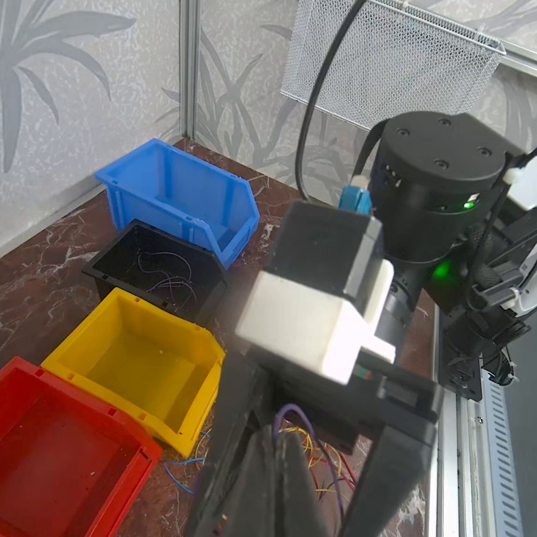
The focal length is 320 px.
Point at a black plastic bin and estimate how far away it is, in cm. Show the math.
Position in the image: (108, 247)
Opposite edges: (100, 251), (218, 300)
Size in pixels = √((218 − 100)² + (300 − 251)²) = 128 px
True size ≈ 18.4 cm
Depth = focal length × true size ÷ size in pixels = 320 × 18.4 ÷ 128 = 46.0 cm
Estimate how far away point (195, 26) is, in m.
0.736
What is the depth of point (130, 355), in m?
0.445
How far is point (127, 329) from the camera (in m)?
0.464
